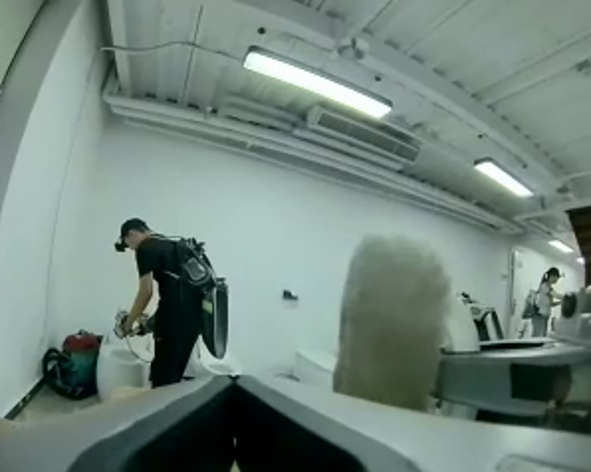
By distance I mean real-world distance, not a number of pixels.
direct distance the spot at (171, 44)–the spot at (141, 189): 4.5 ft
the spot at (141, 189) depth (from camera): 8.7 ft
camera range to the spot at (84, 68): 5.2 ft
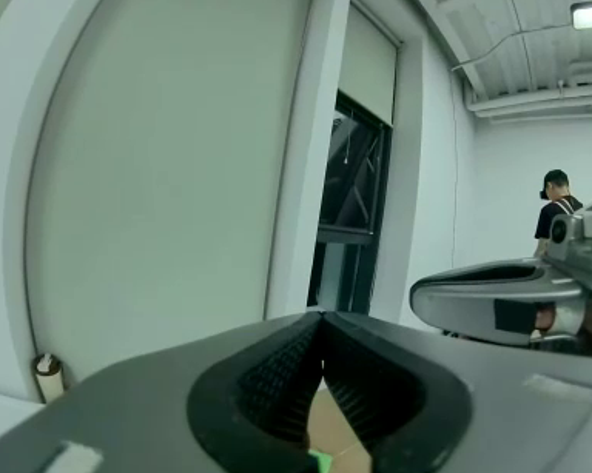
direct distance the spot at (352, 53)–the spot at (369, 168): 2.5 ft
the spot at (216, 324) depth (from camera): 2.9 ft
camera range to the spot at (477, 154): 6.8 ft
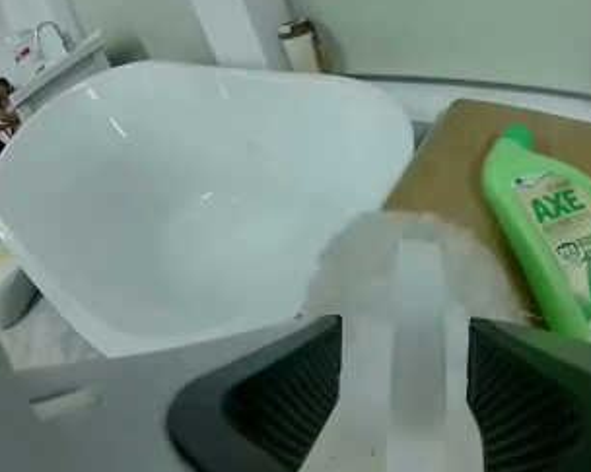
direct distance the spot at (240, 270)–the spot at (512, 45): 3.0 ft
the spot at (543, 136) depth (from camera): 0.7 ft
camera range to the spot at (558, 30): 1.0 ft
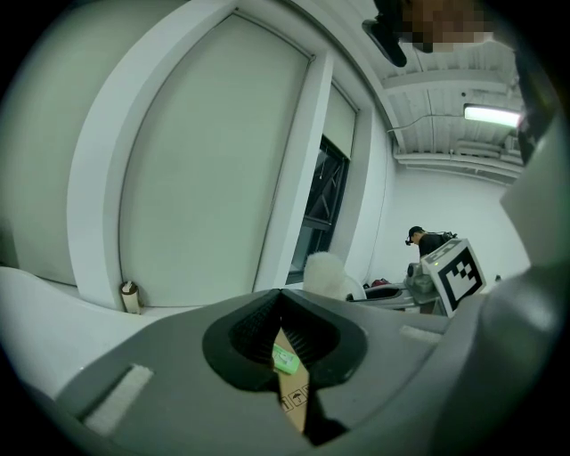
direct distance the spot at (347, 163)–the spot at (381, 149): 2.1 ft
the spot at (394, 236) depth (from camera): 6.6 ft
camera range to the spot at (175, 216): 1.8 ft
